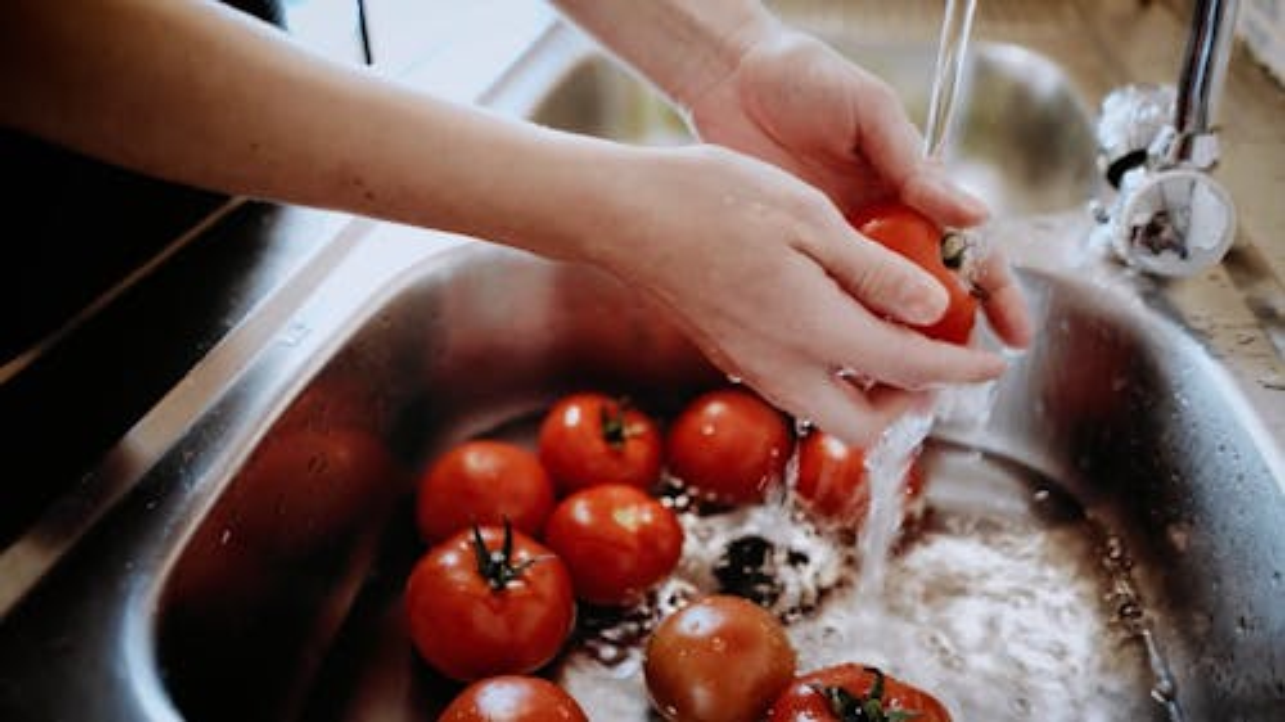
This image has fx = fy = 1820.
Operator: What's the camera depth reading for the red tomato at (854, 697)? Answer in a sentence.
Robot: Seen from the camera, the red tomato at (854, 697) lies at a depth of 73.0 cm.
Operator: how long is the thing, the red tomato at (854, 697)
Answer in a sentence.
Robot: Based on the photo, the length of the red tomato at (854, 697) is estimated at 6.7 cm.
